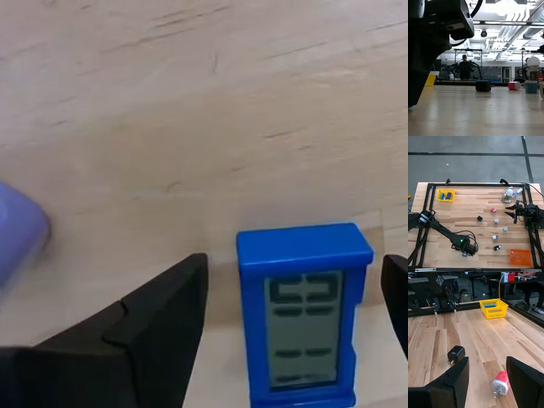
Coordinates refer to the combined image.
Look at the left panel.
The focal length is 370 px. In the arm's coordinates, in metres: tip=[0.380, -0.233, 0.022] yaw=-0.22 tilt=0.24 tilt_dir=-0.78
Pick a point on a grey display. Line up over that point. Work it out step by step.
Grey display: at (304, 312)
Where the gripper would land: (294, 271)
Offset right in the image ≈ 0.000 m
Offset up in the image ≈ -0.005 m
Image right, in the arm's axes = (cos(yaw), sin(yaw)) = (cos(-0.22), sin(-0.22)) = (0.976, -0.218)
Image up, in the arm's axes = (-sin(yaw), cos(yaw)) = (0.218, 0.976)
Move = offset right × image right + offset up × image up = 0.000 × (0.976, -0.218) + (-0.005) × (0.218, 0.976) = (-0.001, -0.005) m
Target = tip + move = (0.380, -0.233) + (-0.001, -0.005) = (0.379, -0.238) m
Distance to move = √((-0.001)² + (-0.005)²) = 0.005 m
Lined up already (within 0.02 m)? 0.005 < 0.02, so yes
